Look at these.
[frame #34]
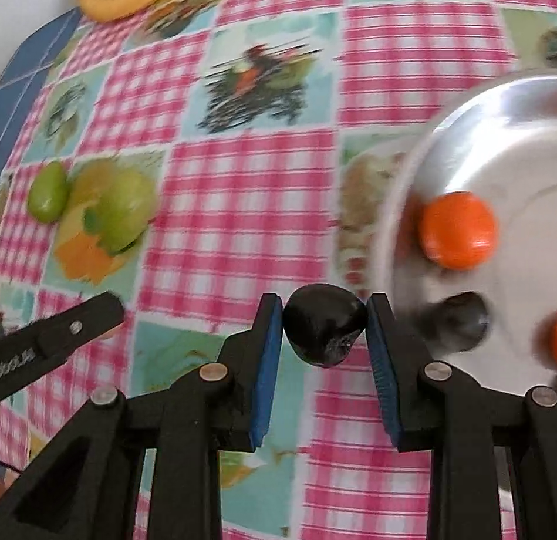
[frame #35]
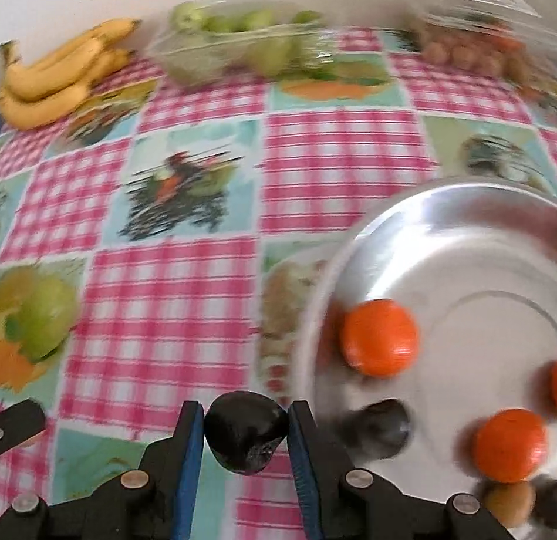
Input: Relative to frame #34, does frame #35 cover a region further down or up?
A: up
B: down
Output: A
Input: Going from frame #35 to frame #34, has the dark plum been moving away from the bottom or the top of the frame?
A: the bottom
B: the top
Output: A
